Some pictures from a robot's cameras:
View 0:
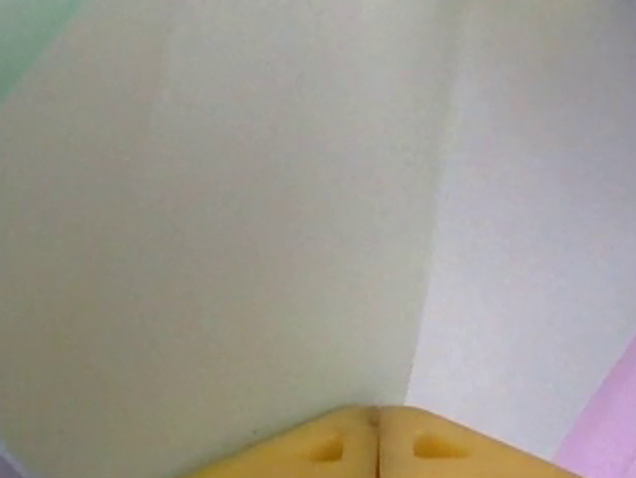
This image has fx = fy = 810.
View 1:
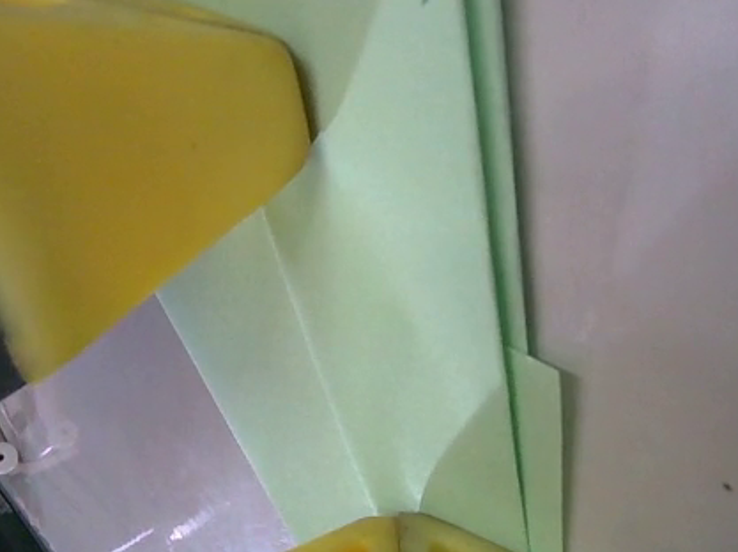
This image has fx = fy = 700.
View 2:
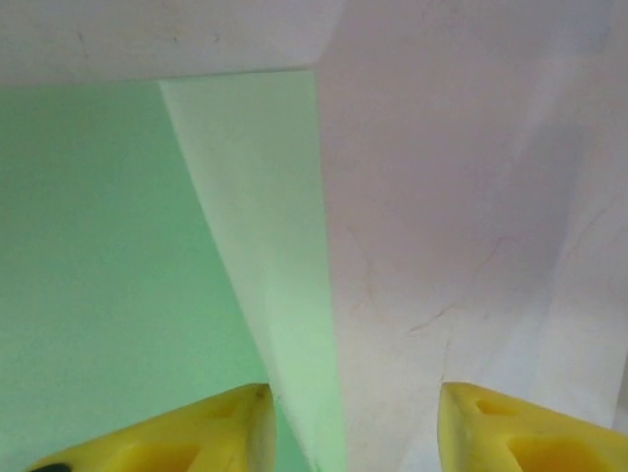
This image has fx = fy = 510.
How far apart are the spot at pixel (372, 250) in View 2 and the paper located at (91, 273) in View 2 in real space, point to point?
9.7 centimeters

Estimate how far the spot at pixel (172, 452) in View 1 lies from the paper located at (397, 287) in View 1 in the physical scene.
9.6 centimeters

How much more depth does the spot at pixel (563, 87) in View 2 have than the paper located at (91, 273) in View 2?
17.4 centimeters

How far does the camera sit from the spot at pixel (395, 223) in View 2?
18.8 centimeters

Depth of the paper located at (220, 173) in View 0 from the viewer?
7.6 centimeters

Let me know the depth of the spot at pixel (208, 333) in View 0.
8.0 centimeters

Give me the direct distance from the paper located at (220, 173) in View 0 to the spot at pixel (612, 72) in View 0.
6.5 centimeters

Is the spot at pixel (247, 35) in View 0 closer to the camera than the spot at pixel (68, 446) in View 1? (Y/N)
Y

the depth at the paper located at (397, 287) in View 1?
7.9 centimeters

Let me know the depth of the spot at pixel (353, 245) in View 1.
8.3 centimeters

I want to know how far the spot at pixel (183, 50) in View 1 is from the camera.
6.9 centimeters

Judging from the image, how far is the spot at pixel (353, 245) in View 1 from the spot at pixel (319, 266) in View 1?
0.8 centimeters

